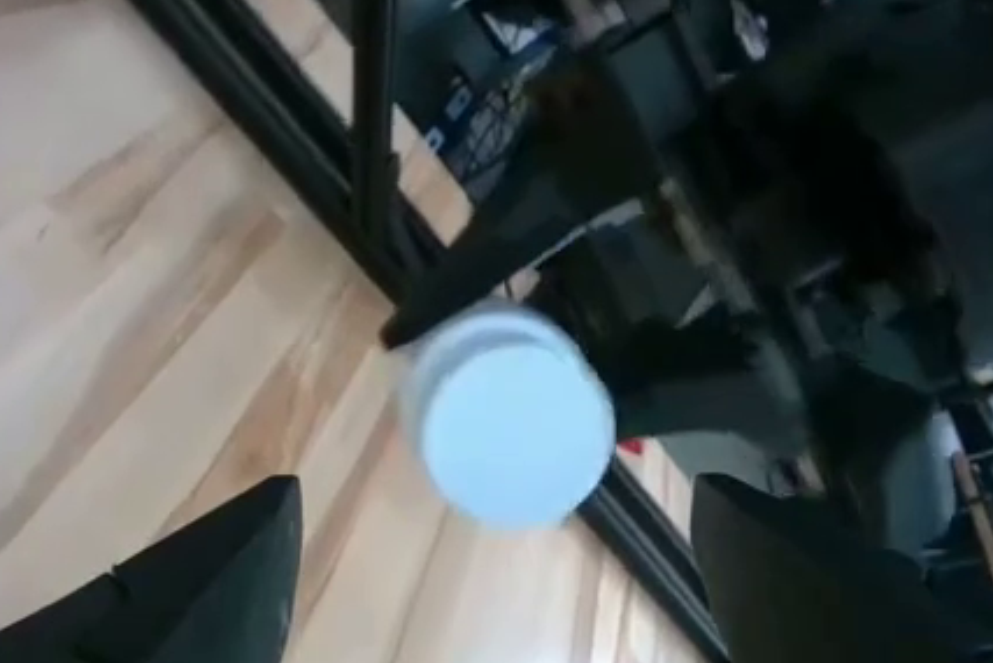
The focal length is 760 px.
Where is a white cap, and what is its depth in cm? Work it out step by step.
Pixel: (508, 412)
Edges: (459, 317), (560, 519)
Apparent size = √((560 − 459)² + (519 − 317)²) = 226 px
Real size ≈ 4.4 cm
Distance = focal length × real size ÷ apparent size = 760 × 4.4 ÷ 226 = 14.8 cm
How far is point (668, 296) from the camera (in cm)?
45.4
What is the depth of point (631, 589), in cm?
61.5
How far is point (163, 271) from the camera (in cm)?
37.8
